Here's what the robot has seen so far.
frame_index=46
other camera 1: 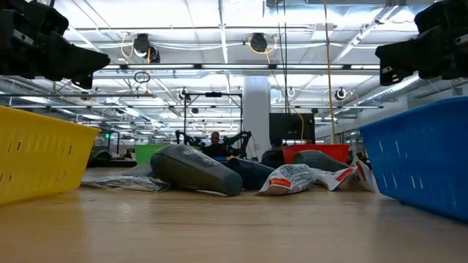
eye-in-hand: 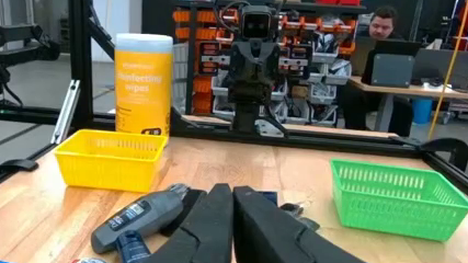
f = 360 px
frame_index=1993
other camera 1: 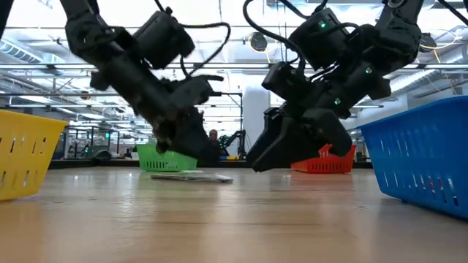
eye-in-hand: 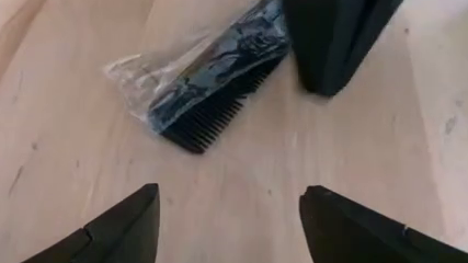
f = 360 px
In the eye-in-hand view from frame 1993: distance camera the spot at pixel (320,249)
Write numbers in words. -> Nine centimetres
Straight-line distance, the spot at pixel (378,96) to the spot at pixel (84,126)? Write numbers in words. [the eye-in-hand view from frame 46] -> Two hundred nine centimetres
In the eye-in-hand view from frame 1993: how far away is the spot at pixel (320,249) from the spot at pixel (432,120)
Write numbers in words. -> Twelve centimetres
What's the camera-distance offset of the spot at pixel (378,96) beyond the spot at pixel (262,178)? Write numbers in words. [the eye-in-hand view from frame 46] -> One hundred eighty-two centimetres
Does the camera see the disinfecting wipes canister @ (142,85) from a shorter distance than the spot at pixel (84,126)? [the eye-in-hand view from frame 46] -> Yes
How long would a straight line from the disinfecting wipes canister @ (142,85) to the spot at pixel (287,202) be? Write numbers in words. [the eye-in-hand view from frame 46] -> Thirty-two centimetres
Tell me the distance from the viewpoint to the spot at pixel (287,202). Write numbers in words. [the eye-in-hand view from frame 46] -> Fifty-two centimetres
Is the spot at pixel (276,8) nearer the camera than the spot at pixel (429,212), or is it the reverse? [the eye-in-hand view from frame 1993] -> The spot at pixel (429,212)
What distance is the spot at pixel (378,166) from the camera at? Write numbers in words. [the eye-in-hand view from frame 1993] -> Sixteen centimetres
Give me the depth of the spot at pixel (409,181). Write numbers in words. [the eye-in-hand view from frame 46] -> Fifty-four centimetres
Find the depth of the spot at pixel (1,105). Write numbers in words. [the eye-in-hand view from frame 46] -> Seventy-six centimetres
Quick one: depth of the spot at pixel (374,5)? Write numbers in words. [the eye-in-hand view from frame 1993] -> Twelve centimetres
